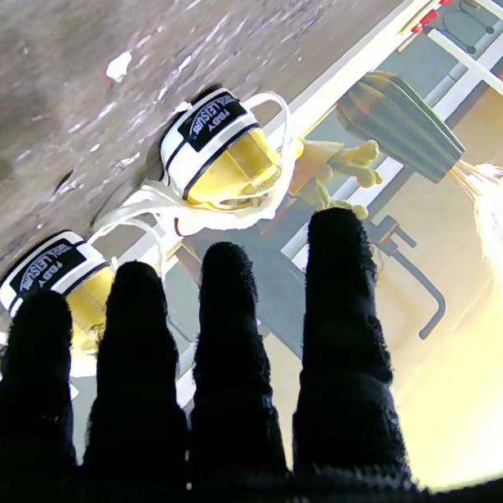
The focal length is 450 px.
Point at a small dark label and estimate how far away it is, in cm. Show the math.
Location: (219, 112)
Endpoints: (186, 140), (236, 98)
Apparent size = √((236 − 186)² + (140 − 98)²) = 65 px
Real size ≈ 4.0 cm
Distance from the camera = focal length × real size ÷ apparent size = 450 × 4.0 ÷ 65 = 27.7 cm
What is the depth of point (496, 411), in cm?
61.4
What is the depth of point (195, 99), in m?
0.272
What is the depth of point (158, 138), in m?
0.297
